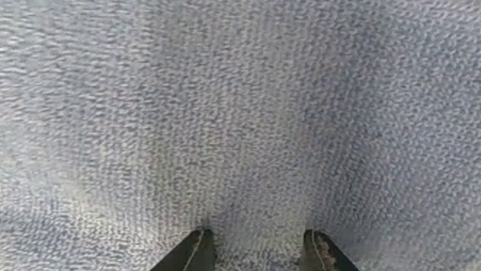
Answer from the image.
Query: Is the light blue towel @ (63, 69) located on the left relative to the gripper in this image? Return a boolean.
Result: True
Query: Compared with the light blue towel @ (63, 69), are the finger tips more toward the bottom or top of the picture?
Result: Bottom
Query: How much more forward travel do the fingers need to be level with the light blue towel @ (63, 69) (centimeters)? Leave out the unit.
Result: 1.8
